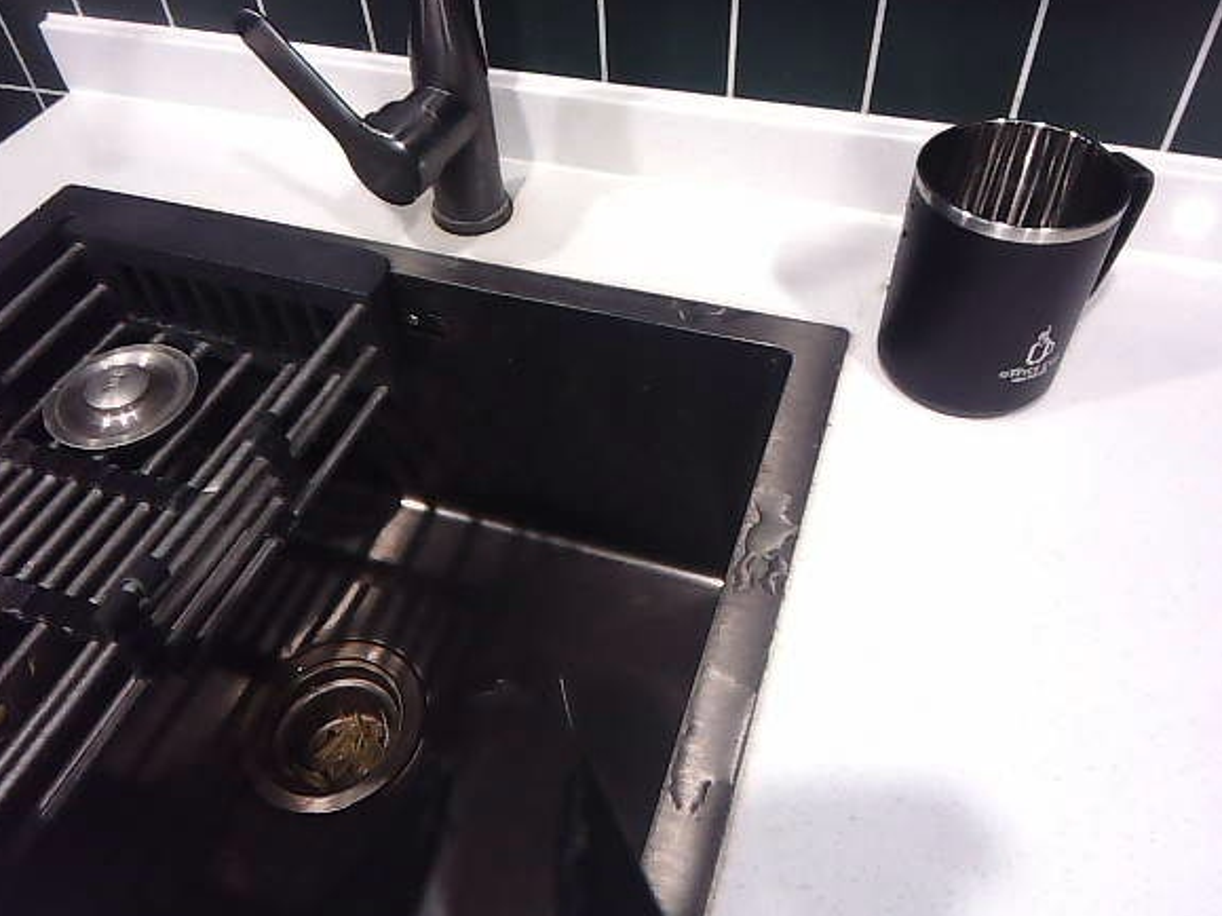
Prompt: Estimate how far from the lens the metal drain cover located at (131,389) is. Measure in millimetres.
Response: Approx. 564 mm

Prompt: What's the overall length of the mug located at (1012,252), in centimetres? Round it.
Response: Approx. 13 cm

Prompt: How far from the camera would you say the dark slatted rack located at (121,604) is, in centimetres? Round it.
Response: Approx. 41 cm

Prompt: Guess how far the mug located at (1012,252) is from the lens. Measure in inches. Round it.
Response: Approx. 15 in

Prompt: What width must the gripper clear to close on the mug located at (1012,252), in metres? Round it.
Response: Approx. 0.08 m

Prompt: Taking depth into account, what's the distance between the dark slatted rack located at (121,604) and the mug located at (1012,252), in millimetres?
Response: Approx. 396 mm

